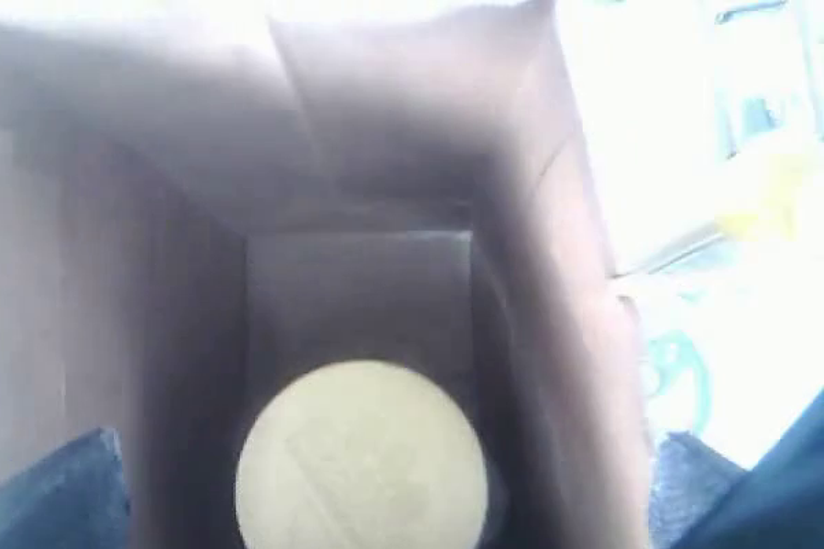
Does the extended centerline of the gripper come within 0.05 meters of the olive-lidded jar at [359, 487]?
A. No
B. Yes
A

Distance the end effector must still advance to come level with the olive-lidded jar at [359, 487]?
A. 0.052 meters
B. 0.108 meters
B

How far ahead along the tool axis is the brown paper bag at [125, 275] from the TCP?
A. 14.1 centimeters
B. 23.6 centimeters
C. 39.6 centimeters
A

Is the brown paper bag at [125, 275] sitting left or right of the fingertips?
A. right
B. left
B

